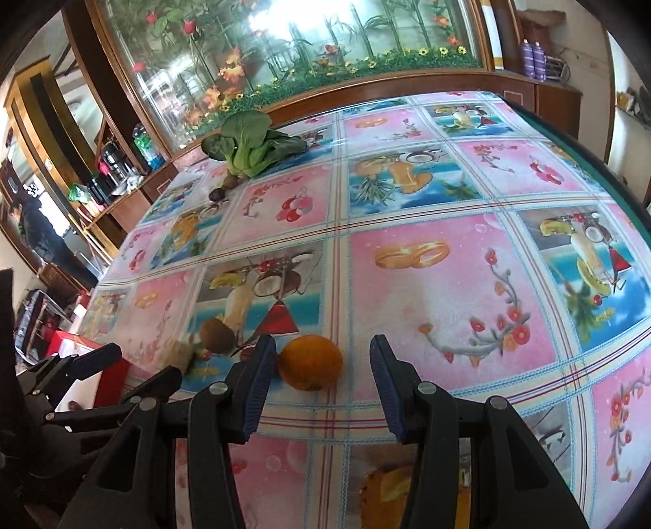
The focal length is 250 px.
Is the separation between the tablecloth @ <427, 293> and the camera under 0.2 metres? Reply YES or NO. YES
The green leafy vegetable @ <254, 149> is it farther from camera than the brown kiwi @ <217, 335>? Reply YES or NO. YES
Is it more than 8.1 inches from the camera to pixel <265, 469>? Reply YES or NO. NO
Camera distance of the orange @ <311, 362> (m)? 0.109 metres
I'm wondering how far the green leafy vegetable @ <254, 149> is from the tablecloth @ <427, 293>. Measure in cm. 29.9 centimetres
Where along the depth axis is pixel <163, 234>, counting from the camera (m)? 0.333 metres
